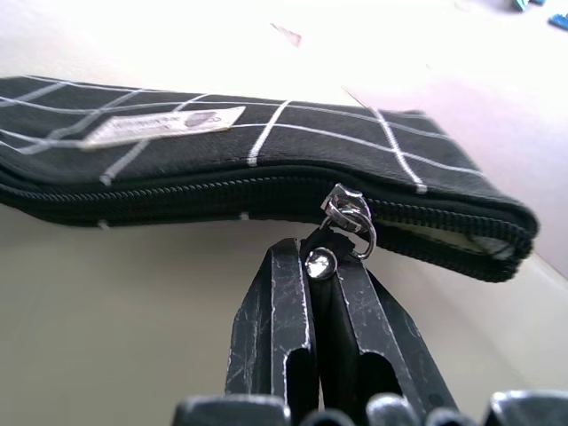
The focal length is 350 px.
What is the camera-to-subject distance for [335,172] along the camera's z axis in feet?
0.30

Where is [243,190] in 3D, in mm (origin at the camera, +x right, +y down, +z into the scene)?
(-9, -6, 92)

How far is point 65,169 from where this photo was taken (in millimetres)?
107

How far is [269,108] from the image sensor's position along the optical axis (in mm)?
129

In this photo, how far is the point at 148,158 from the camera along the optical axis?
106 mm

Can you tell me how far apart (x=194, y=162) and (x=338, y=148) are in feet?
0.14

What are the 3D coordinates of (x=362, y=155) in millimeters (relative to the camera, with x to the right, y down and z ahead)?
(23, -16, 98)

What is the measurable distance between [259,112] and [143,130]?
0.04 meters

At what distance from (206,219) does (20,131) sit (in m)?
0.09

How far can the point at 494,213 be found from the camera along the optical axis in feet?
0.28

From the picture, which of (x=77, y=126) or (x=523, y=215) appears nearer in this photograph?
(x=523, y=215)

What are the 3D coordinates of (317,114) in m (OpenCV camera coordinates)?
(0.014, -0.037, 0.130)

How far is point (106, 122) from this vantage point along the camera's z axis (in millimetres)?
130

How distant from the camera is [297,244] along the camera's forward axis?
0.09 m

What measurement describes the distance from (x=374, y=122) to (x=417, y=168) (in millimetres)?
36

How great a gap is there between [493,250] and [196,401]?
81mm

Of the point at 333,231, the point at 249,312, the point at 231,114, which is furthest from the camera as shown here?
the point at 231,114

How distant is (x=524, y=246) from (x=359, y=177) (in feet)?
0.14

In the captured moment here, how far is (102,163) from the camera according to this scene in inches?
4.25

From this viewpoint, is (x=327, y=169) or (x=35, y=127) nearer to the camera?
(x=327, y=169)

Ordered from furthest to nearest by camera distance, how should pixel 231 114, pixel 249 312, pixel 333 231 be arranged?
pixel 231 114 > pixel 333 231 > pixel 249 312

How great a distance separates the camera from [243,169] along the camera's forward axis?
9.3cm

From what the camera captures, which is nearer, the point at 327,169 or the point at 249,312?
the point at 249,312
